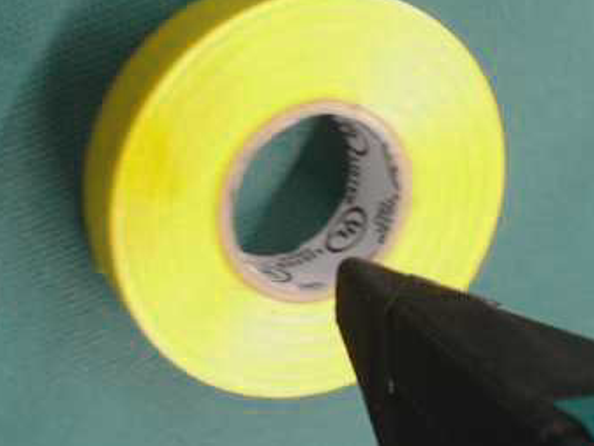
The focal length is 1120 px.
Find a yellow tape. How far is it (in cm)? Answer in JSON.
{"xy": [270, 52], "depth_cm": 18.2}
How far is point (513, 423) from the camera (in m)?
0.105
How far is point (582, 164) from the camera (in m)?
0.234
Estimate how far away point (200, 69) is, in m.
0.179
